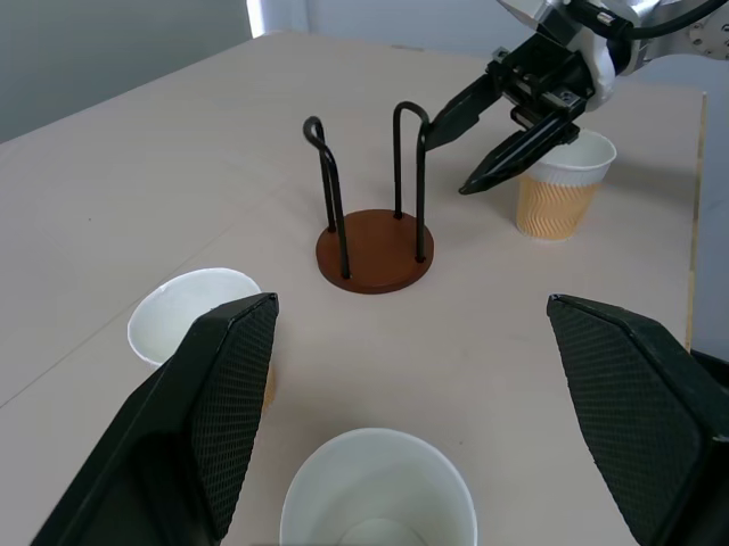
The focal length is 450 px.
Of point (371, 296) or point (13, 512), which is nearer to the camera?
point (13, 512)

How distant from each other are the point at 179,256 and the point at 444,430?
278 millimetres

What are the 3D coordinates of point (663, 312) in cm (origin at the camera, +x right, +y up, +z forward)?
(22.9, -2.9, 34.1)

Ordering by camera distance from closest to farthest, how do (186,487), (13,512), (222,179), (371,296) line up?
(186,487) → (13,512) → (371,296) → (222,179)

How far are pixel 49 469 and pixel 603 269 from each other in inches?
16.77

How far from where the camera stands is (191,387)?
0.063 m

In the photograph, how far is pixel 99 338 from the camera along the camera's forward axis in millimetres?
343

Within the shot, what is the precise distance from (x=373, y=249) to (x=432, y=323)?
92mm

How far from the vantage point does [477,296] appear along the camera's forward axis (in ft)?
1.178

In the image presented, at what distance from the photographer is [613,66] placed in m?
0.294

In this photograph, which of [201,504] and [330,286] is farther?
[330,286]

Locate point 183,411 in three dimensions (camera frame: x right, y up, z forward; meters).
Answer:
(-0.024, -0.018, 0.060)

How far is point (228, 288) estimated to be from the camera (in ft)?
0.922

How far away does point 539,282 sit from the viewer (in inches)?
14.42

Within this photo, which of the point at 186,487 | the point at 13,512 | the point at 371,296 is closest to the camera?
the point at 186,487

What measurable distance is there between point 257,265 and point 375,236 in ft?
0.354

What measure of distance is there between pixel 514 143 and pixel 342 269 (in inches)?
6.38

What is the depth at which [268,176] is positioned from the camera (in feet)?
1.633

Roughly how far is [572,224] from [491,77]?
15.2 centimetres

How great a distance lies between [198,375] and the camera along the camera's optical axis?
0.214 ft

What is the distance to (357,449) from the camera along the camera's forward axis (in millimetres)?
201

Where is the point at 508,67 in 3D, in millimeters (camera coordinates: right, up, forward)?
(94, 136, 292)

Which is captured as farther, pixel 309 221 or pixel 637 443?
pixel 309 221
